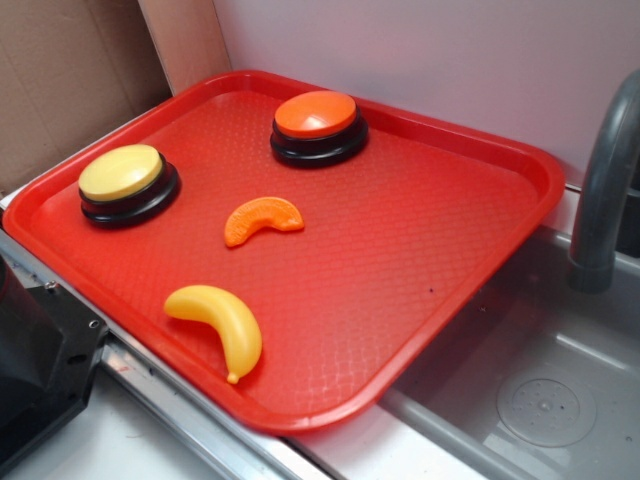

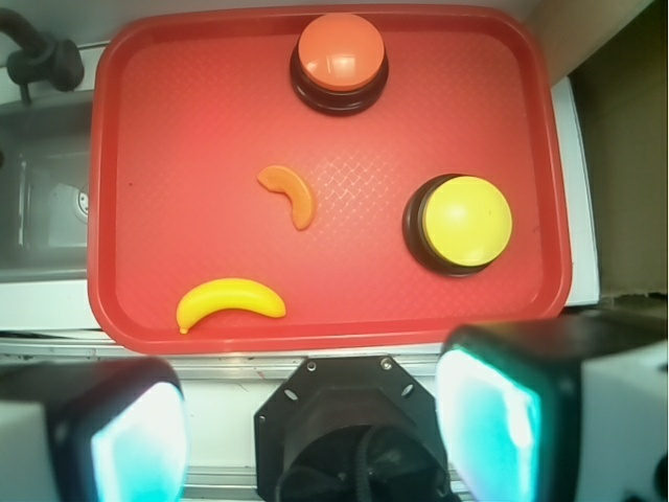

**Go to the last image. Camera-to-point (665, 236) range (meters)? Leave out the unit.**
0.246

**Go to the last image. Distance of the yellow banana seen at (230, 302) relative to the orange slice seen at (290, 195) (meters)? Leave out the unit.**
0.102

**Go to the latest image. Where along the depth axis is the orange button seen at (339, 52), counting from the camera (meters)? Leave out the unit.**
0.272

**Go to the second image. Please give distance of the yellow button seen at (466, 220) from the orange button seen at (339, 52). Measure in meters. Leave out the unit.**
0.168

